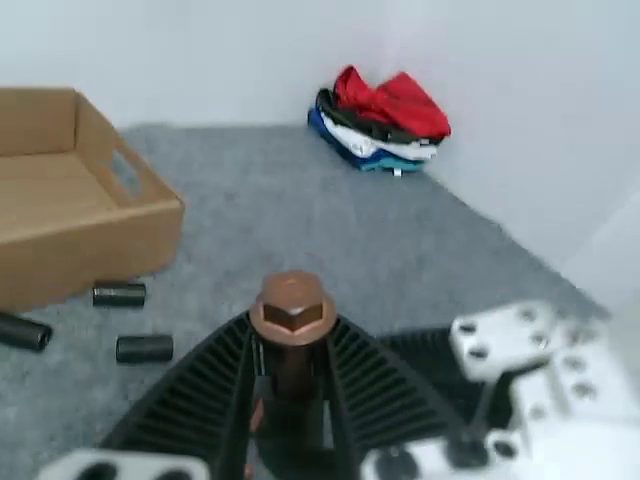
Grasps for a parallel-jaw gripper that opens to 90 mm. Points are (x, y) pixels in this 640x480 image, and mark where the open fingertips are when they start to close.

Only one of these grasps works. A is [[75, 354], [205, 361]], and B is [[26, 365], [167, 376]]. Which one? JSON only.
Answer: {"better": "A", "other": "slips"}

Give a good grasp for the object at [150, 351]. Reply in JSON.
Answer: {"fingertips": [[143, 331], [144, 378]]}

